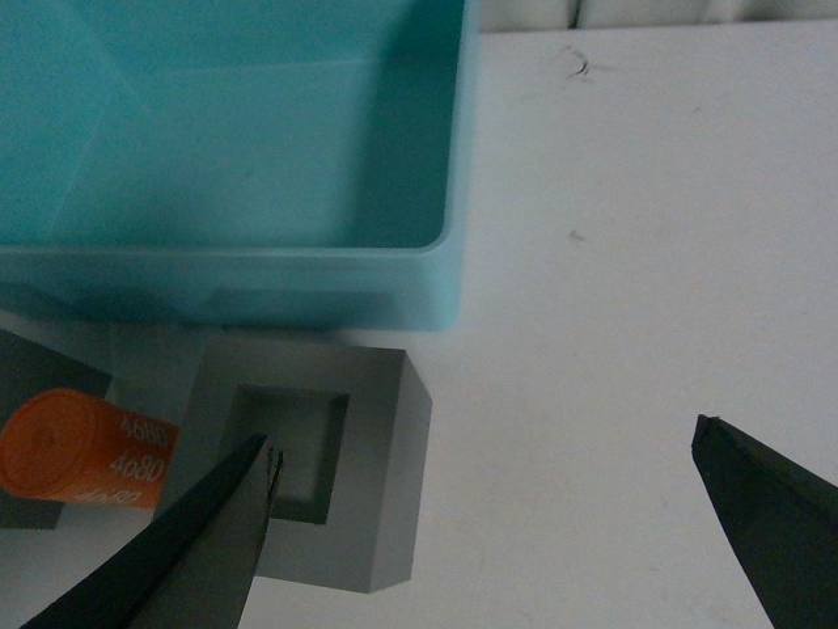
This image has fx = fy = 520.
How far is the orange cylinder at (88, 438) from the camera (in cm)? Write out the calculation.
Real span ≈ 4.5 cm
Edges: (82, 502), (93, 398)
Span in the image = sqrt((93 - 82)^2 + (502 - 398)^2) = 105 px
Distance from the camera = focal length * real span / span in the image = 520 * 4.5 / 105 = 22.3 cm
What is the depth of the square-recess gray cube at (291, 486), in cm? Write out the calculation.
Real span ≈ 8.9 cm
Edges: (280, 578), (309, 343)
Span in the image = sqrt((309 - 280)^2 + (578 - 343)^2) = 237 px
Distance from the camera = focal length * real span / span in the image = 520 * 8.9 / 237 = 19.5 cm
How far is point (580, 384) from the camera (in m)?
0.277
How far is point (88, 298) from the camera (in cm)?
29.2
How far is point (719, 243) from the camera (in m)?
0.297
